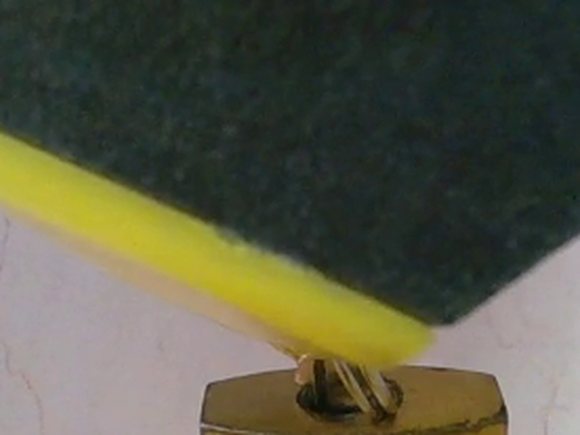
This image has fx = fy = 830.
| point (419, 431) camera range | 0.08m |
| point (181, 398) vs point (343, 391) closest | point (343, 391) |
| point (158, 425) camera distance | 0.27m |
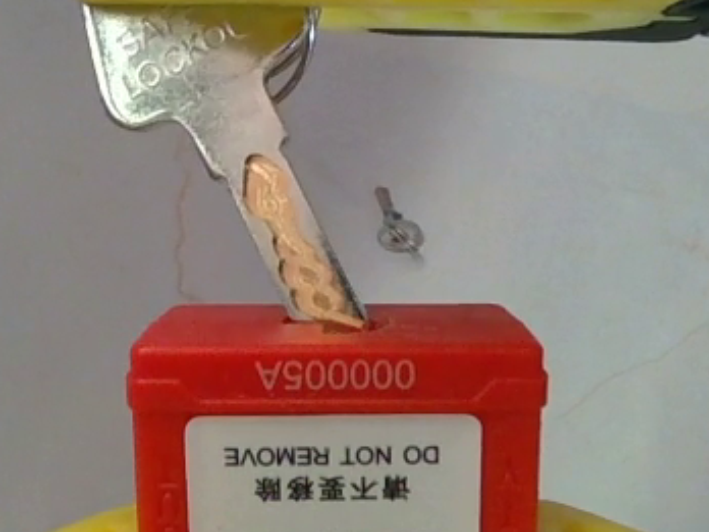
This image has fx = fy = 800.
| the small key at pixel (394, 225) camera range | 0.30m |
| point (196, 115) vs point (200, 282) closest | point (196, 115) |
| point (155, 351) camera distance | 0.07m |
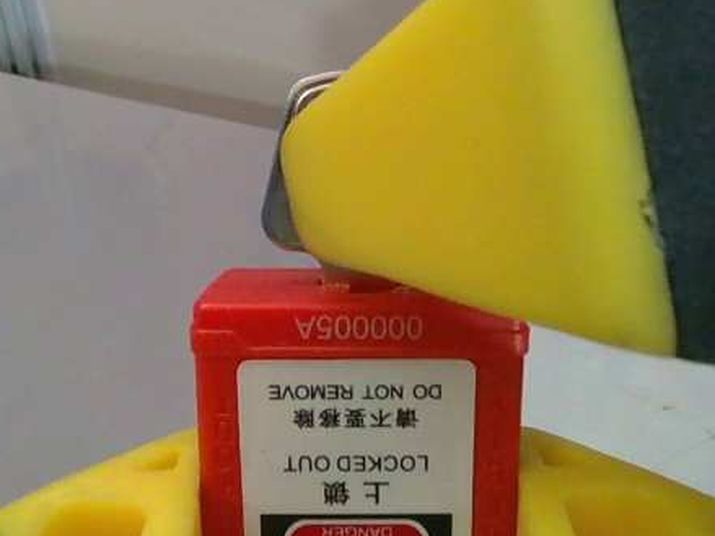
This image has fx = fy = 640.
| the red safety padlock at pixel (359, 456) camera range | 0.07m |
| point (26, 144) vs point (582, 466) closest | point (582, 466) |
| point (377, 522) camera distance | 0.08m |
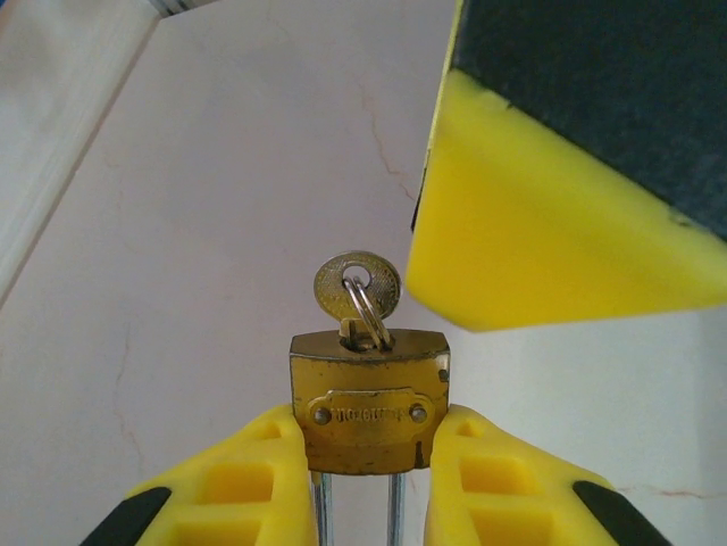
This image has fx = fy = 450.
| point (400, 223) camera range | 0.29m |
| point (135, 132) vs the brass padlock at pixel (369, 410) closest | the brass padlock at pixel (369, 410) |
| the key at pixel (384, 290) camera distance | 0.09m |
